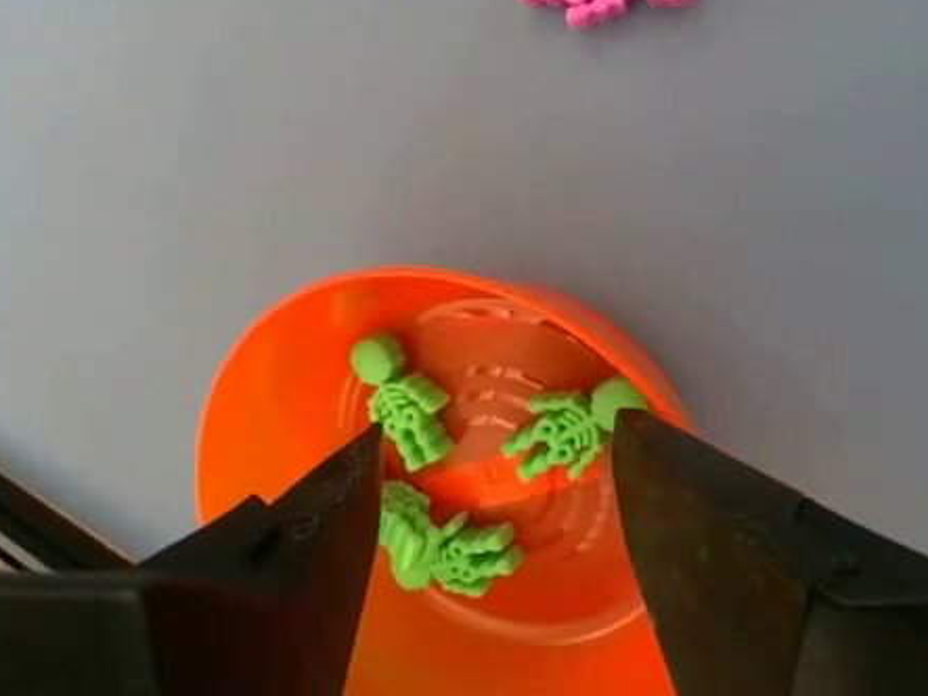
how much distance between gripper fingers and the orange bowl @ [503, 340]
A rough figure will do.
~6 centimeters

